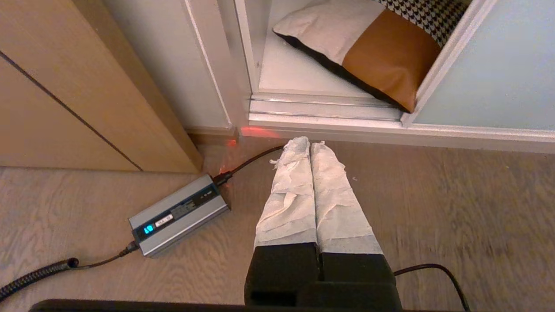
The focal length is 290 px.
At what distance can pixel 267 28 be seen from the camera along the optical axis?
0.887 m

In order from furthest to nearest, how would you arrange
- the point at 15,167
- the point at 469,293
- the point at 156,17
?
1. the point at 15,167
2. the point at 469,293
3. the point at 156,17

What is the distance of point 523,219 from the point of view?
0.686 metres

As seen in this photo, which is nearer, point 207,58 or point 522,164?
point 207,58

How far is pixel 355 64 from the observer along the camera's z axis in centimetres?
67.3

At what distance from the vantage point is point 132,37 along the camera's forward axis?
1.600 ft

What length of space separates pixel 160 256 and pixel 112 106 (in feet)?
1.236

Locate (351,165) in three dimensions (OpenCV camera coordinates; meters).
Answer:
(0.193, 0.027, 0.759)

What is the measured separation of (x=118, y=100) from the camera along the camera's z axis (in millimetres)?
466

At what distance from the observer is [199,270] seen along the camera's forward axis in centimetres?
65.8

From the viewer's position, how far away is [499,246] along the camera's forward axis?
66.2 centimetres

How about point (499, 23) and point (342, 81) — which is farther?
point (342, 81)

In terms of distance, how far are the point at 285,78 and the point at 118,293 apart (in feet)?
2.200

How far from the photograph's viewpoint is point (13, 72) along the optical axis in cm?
41.7

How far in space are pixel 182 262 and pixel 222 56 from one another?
1.539 ft

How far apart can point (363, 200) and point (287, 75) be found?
1.300 ft

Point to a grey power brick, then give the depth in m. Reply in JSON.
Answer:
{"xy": [179, 214], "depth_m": 0.662}

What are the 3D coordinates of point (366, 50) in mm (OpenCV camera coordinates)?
(207, -246, 669)
